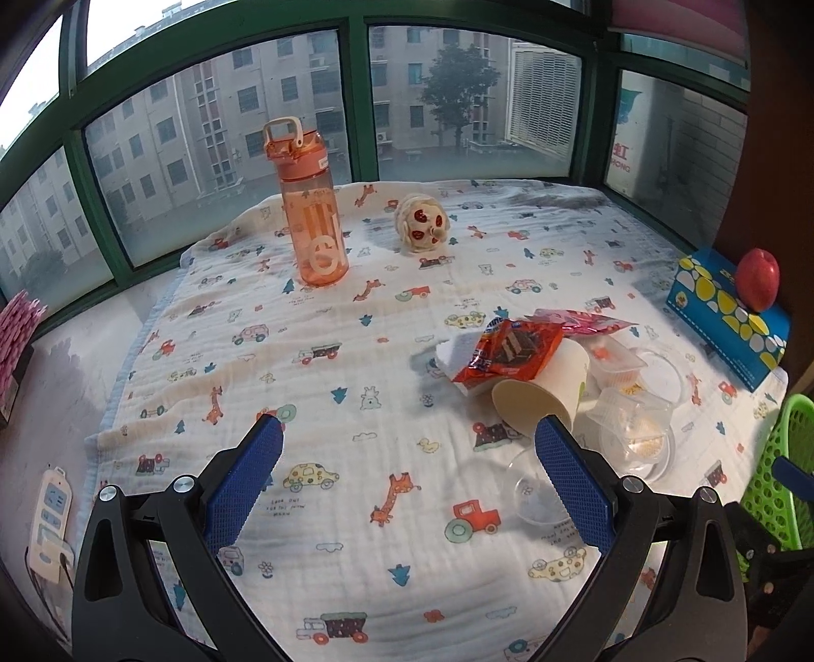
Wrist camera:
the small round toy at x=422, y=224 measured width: 0.08 m.
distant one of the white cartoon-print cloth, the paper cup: The paper cup.
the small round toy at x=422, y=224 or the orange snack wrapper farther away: The small round toy.
